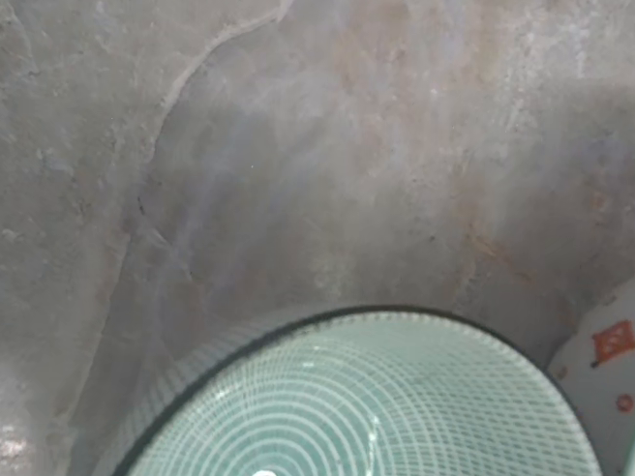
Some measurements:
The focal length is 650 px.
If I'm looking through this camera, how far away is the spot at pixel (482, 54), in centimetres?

It's about 19.6 centimetres away.

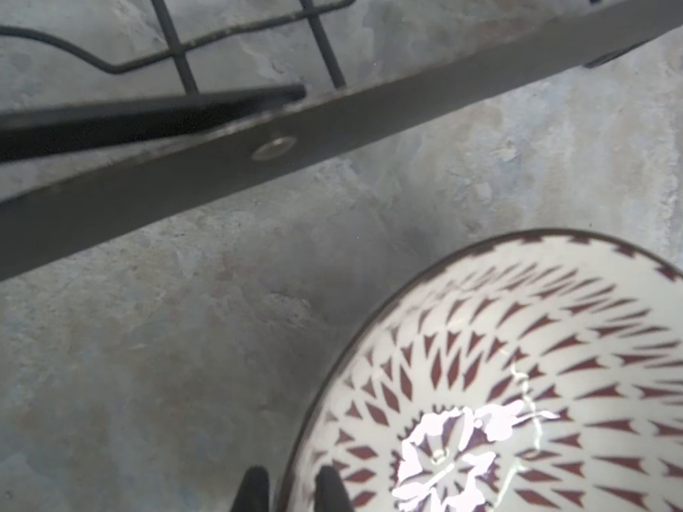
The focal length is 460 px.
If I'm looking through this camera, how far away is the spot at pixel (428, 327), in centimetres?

It's about 12.6 centimetres away.

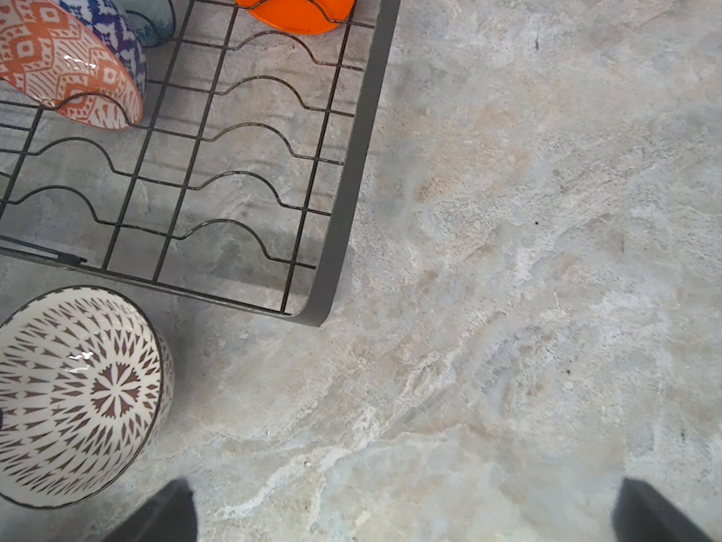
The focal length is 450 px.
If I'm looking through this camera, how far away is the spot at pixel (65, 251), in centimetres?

It's about 35.6 centimetres away.

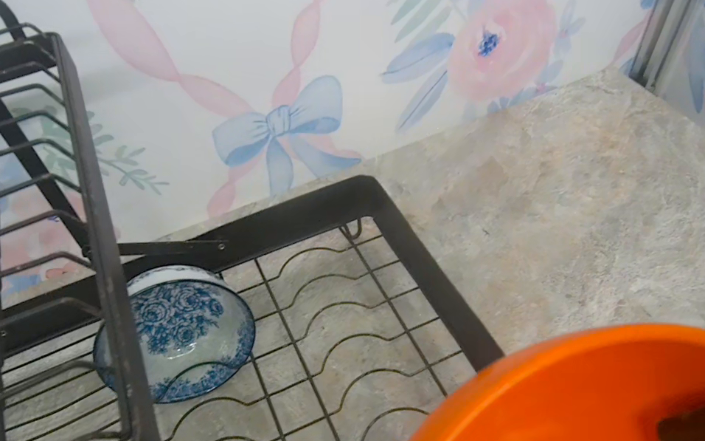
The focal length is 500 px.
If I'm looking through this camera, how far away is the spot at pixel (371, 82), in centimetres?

It's about 56.0 centimetres away.

